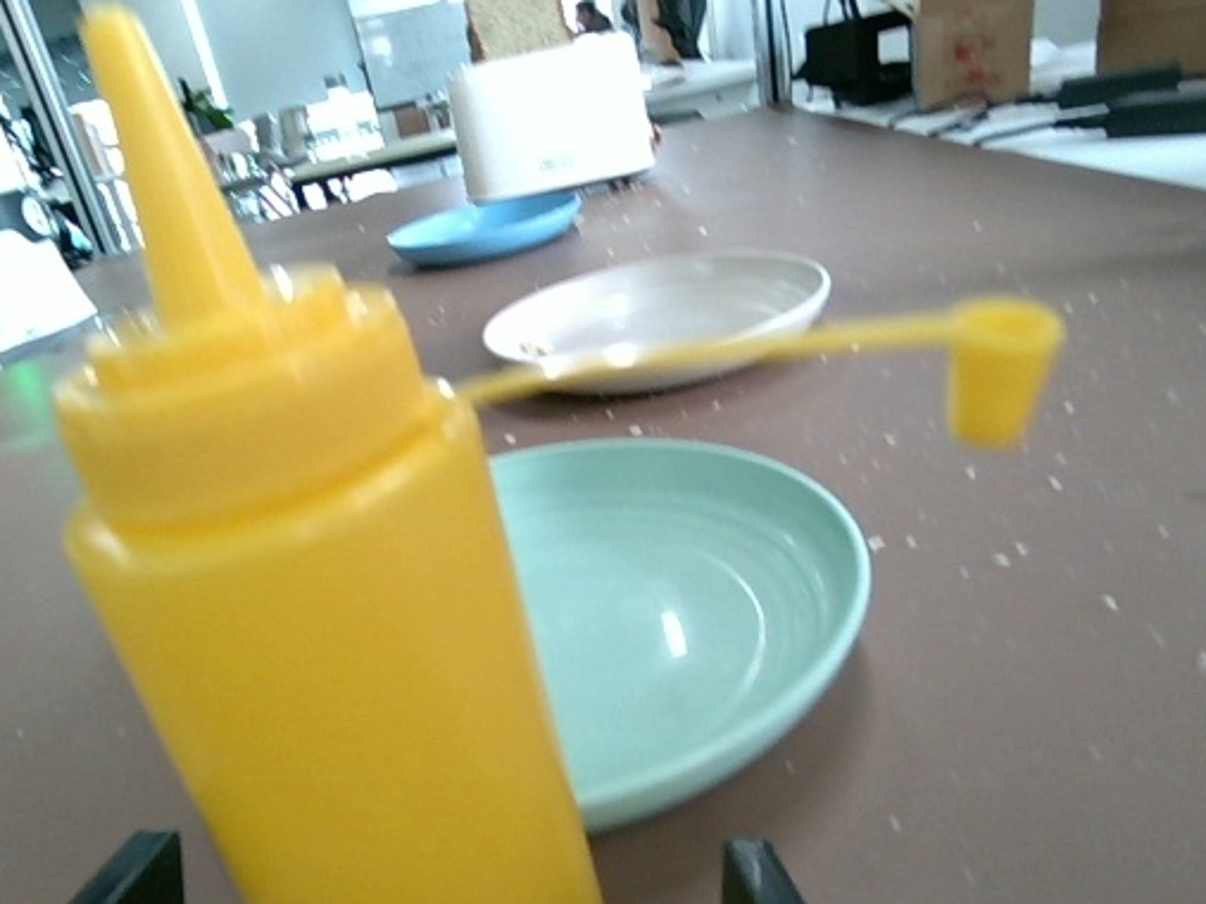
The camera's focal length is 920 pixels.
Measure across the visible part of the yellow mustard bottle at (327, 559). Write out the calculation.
True size ~ 4.2 cm
Endpoints: (101, 619), (499, 515)
Apparent size = sqrt((499 - 101)**2 + (619 - 515)**2) = 411 px
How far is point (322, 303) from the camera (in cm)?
8.7
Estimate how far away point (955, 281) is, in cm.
53.7
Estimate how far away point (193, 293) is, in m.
0.08
